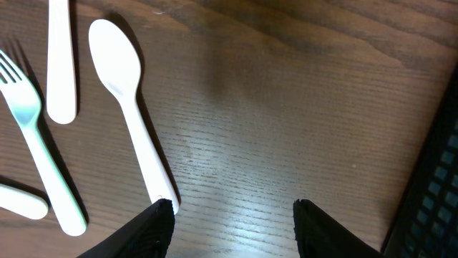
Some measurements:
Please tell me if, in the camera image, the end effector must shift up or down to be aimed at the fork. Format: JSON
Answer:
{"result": "up"}
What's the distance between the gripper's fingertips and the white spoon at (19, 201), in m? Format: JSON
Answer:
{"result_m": 0.212}
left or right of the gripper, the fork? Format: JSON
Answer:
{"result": "left"}
